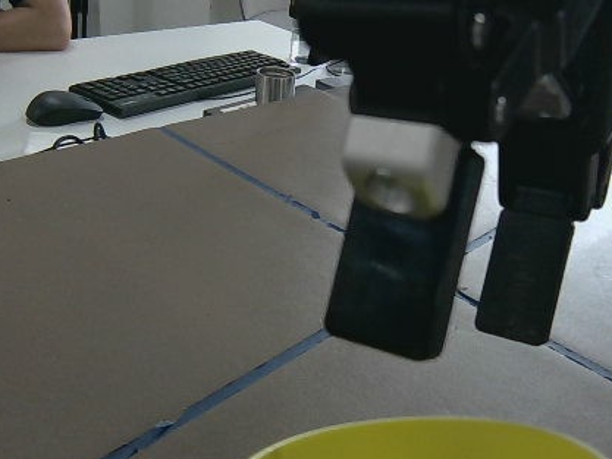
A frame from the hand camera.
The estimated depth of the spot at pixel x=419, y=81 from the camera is 134 millimeters.
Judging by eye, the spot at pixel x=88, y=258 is 579 millimeters from the camera.
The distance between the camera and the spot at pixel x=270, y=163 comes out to 781 millimeters.
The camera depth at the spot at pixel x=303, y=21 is 139 millimeters.
